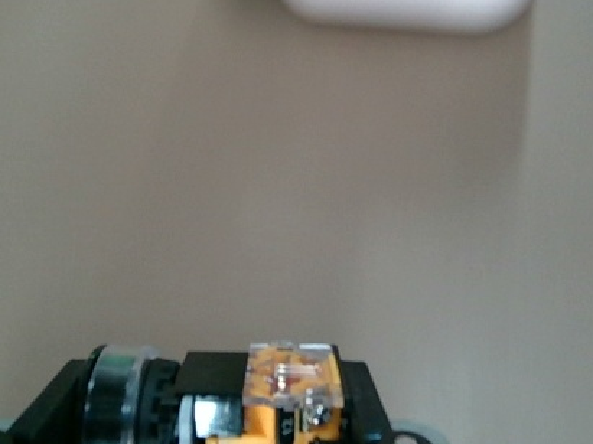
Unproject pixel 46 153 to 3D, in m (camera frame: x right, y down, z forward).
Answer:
(-0.192, -0.053, 0.415)

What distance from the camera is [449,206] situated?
371 mm

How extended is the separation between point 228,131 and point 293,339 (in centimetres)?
15.6

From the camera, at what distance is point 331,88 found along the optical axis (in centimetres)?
40.9

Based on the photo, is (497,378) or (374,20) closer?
(497,378)

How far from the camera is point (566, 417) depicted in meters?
0.32

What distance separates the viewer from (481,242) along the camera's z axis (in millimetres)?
360

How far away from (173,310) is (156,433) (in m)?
0.24

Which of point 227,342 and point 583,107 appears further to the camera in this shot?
point 583,107

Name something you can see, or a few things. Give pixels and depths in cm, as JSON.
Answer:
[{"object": "switch", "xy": [254, 427], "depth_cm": 12.9}]

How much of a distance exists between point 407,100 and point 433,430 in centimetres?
21.8

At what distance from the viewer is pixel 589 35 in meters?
0.40

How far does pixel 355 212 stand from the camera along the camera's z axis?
375 mm

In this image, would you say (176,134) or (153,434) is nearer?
(153,434)

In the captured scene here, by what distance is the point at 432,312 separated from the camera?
0.35 metres

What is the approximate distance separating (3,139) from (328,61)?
262 millimetres

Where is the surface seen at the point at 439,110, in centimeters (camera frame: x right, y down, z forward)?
(10.0, -7.9, 39.5)

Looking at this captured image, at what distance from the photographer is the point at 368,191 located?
0.38 meters
